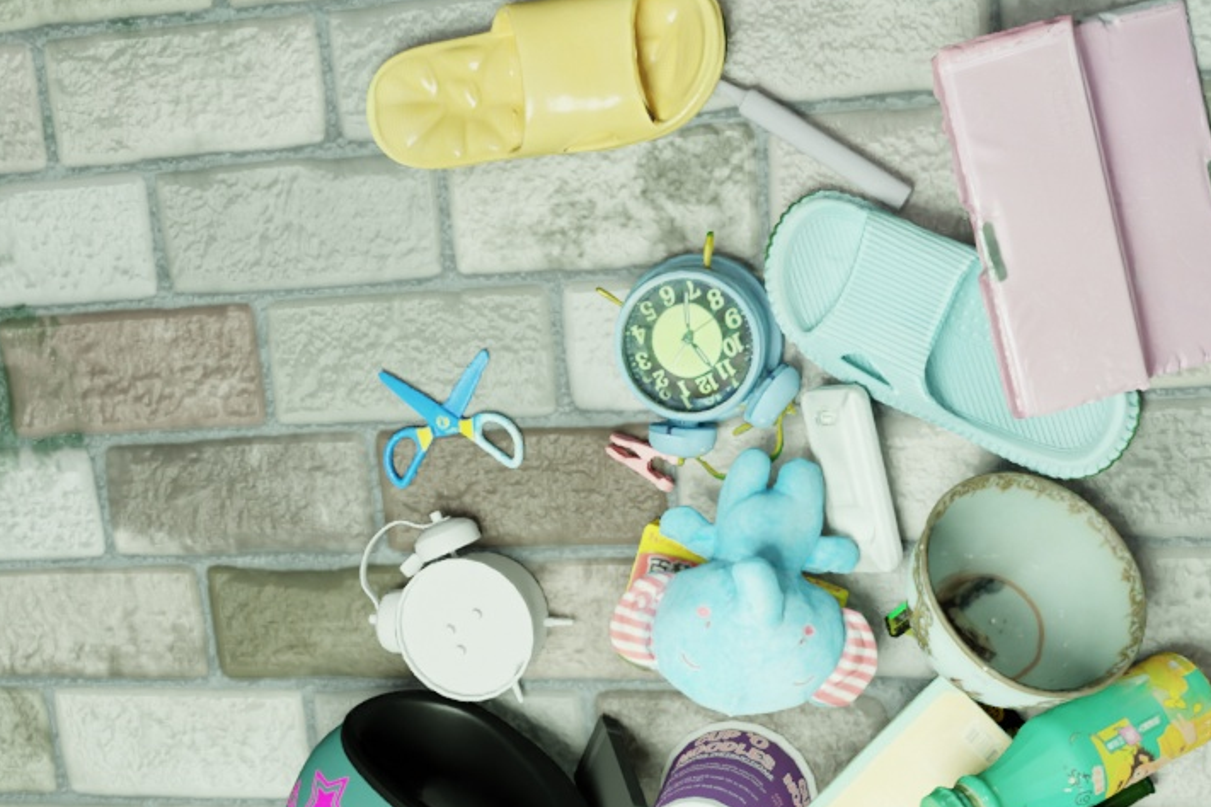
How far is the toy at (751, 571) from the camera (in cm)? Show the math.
Edge pixels: (748, 449), (746, 716)
Real size parallel to the image plane ≈ 17.9 cm
Apparent size = √((748 − 746)² + (716 − 449)²) = 267 px
Focal length ≈ 1560 px
Distance from the camera = focal length × real size ÷ apparent size = 1560 × 17.9 ÷ 267 = 104.6 cm
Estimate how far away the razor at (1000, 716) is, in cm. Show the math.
Edge pixels: (891, 611), (1016, 732)
Real size parallel to the image plane ≈ 12.2 cm
Apparent size = √((1016 − 891)² + (732 − 611)²) = 174 px
Distance from the camera = focal length × real size ÷ apparent size = 1560 × 12.2 ÷ 174 = 109.4 cm
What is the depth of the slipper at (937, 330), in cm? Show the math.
Edge pixels: (767, 244), (1136, 429)
Real size parallel to the image plane ≈ 26.9 cm
Apparent size = √((1136 − 767)² + (429 − 244)²) = 413 px
Distance from the camera = focal length × real size ÷ apparent size = 1560 × 26.9 ÷ 413 = 101.6 cm
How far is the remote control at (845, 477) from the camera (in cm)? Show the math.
Edge pixels: (831, 385), (873, 572)
Real size parallel to the image plane ≈ 13.1 cm
Apparent size = √((873 − 831)² + (572 − 385)²) = 192 px
Distance from the camera = focal length × real size ÷ apparent size = 1560 × 13.1 ÷ 192 = 106.4 cm
